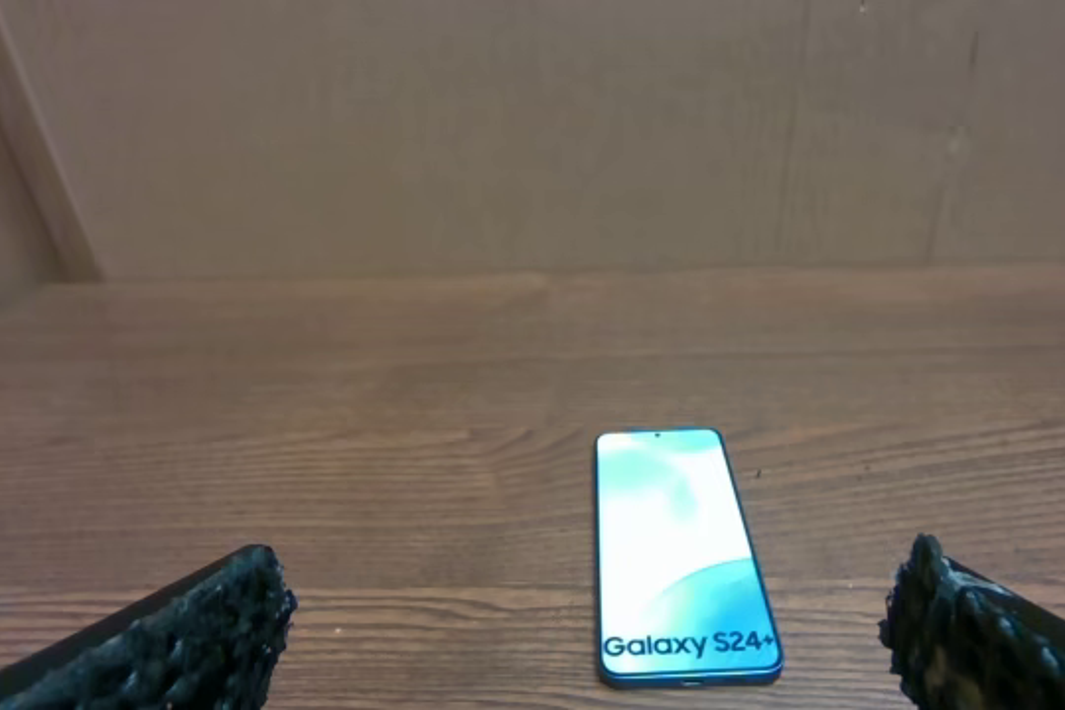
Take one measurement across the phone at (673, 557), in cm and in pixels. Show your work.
Real size ≈ 7.4 cm
Opposite edges: (595, 559), (753, 555)
Size in the image = √((753 − 595)² + (559 − 555)²) = 158 px
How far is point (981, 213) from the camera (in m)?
0.594
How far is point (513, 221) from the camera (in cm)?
59.6
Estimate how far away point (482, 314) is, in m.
0.543
